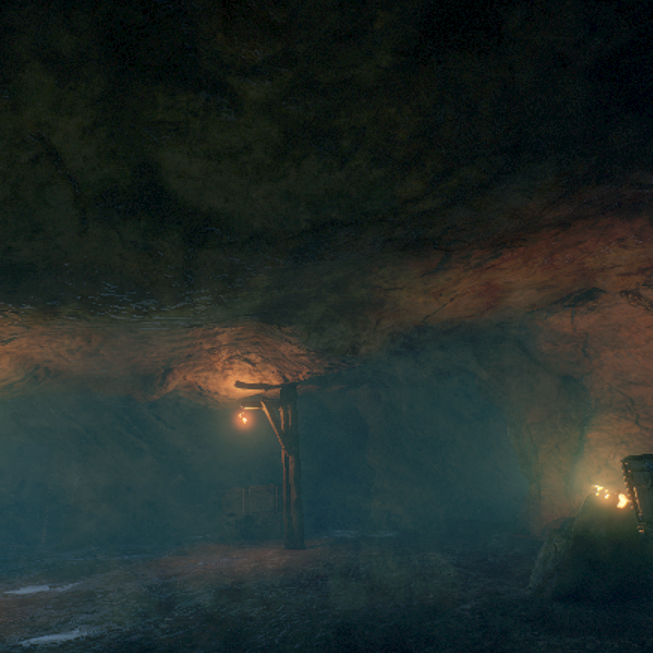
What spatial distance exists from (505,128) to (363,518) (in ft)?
55.8

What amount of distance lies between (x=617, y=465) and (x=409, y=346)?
5413 millimetres

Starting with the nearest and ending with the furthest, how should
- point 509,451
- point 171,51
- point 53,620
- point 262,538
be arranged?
point 171,51 → point 53,620 → point 262,538 → point 509,451

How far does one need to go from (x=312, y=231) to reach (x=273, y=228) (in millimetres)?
486

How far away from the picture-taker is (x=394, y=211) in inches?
224

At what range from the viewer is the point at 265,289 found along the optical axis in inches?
310

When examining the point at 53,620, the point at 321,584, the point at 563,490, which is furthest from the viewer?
the point at 563,490

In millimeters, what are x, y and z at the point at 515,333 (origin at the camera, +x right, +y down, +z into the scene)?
(4938, 147, 12345)

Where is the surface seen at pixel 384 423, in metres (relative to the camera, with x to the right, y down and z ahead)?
(2.10, 3.43, 17.33)

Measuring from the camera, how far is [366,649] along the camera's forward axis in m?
5.61

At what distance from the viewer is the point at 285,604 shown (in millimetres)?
7922

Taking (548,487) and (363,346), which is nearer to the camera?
(363,346)

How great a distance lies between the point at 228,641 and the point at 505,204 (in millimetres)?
6598

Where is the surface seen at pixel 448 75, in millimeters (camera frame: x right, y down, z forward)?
(1003, -2060, 3830)

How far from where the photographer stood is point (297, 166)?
4.83 meters

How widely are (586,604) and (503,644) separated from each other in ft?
5.71

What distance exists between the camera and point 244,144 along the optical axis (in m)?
4.51

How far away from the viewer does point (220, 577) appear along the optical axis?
10.7 metres

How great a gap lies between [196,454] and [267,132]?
19441 mm

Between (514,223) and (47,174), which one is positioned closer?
(47,174)

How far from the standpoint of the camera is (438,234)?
21.2 feet

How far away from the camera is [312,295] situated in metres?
8.56

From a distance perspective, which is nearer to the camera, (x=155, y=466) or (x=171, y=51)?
(x=171, y=51)
